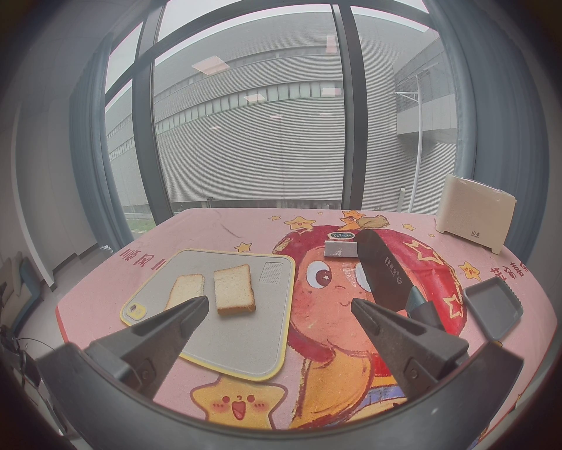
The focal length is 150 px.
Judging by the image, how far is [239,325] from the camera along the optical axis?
0.501ft

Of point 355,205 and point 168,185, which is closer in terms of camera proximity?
point 355,205

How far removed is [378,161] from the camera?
2.271 feet

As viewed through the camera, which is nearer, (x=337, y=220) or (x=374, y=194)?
(x=337, y=220)

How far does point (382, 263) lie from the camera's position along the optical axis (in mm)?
173

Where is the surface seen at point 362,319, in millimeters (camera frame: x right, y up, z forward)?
(51, -58, 79)

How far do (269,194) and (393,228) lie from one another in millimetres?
738

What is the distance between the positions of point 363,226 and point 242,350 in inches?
14.66

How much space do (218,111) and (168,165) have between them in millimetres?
605

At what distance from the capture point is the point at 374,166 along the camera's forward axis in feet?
2.325

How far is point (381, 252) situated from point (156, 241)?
1.655 ft

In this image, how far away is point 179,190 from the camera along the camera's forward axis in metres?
1.084

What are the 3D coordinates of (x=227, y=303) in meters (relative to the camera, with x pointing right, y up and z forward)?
(-0.065, -0.095, 0.169)

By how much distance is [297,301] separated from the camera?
0.185 m

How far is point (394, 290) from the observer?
13.7 centimetres

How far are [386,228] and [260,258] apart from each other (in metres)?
0.323

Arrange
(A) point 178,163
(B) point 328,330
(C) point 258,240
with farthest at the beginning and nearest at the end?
(A) point 178,163
(C) point 258,240
(B) point 328,330

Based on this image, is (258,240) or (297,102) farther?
(297,102)

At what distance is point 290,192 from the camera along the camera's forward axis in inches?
35.99

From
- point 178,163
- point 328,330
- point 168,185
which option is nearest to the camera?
point 328,330

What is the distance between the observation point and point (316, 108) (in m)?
0.673

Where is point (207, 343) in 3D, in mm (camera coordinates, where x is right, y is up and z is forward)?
(-80, -127, 131)

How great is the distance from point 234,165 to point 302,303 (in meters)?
0.932
